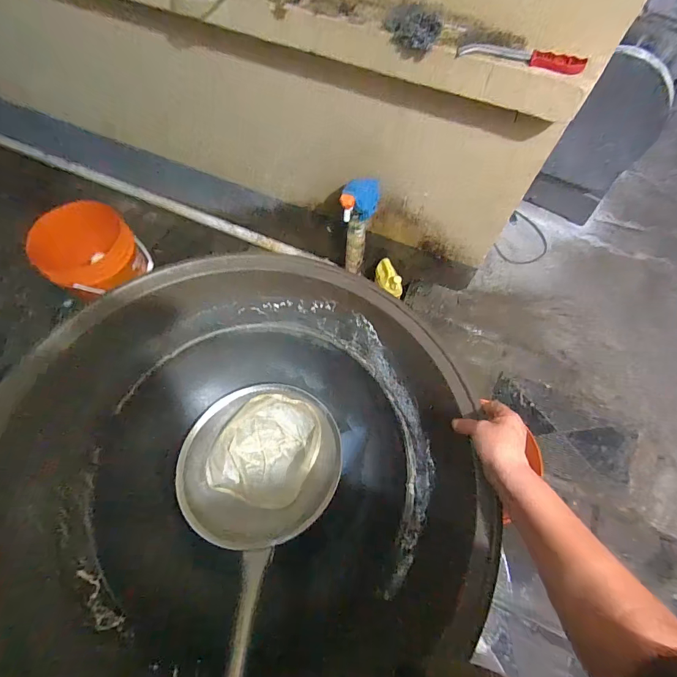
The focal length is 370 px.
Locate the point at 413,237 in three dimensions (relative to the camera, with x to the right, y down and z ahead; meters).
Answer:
(0.264, -0.355, 1.298)

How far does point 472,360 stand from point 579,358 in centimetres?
40.4

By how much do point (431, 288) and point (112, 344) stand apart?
114.7 cm

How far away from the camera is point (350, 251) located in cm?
135.4

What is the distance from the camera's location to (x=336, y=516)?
0.622m

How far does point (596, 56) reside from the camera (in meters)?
0.703

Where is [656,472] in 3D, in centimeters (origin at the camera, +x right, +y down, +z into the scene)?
(106.6, 44.8, 123.5)

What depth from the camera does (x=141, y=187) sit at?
174.0 cm

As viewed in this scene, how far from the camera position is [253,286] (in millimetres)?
647

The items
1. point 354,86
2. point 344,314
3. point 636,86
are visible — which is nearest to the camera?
point 344,314

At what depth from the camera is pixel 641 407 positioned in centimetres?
128.6

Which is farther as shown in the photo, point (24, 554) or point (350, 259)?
point (350, 259)

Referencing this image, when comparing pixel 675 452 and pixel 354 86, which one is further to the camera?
pixel 675 452

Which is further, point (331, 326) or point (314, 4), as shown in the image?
point (314, 4)

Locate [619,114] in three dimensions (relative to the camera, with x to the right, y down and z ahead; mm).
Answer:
(1008, -804, 1320)

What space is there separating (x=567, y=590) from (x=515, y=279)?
4.176 feet

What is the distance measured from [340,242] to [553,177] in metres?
0.975

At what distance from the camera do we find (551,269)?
1476 mm

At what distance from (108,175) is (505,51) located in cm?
176.1

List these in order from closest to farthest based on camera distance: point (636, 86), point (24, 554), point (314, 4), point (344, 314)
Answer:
point (24, 554) → point (344, 314) → point (314, 4) → point (636, 86)

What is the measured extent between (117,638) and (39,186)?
2083 millimetres

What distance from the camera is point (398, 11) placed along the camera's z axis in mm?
725

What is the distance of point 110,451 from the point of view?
583 mm
